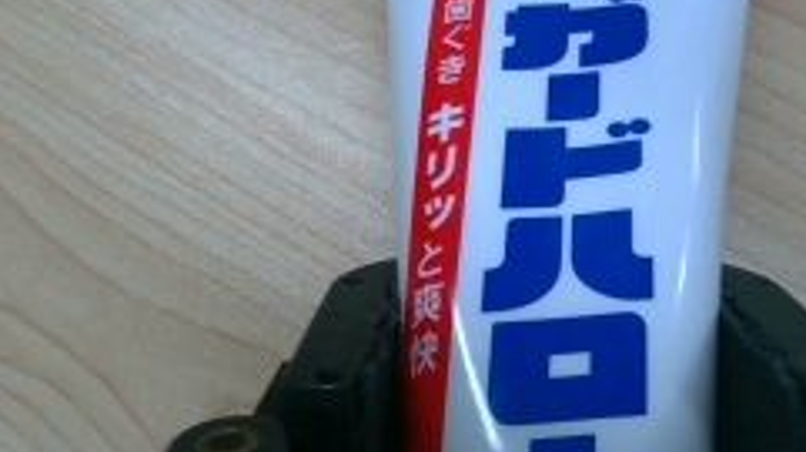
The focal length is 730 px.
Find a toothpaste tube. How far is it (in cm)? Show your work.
Location: (563, 286)
Opposite edges: (401, 286), (719, 290)
Apparent span = √((719 - 401)² + (290 - 286)²) = 318 px
Actual span ≈ 3.4 cm
Depth = focal length · actual span / apparent span = 730 · 3.4 / 318 = 7.8 cm
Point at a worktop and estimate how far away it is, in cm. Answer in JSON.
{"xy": [28, 122], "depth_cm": 12.5}
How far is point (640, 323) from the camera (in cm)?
7.8
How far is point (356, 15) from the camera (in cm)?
12.6
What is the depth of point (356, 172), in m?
0.120
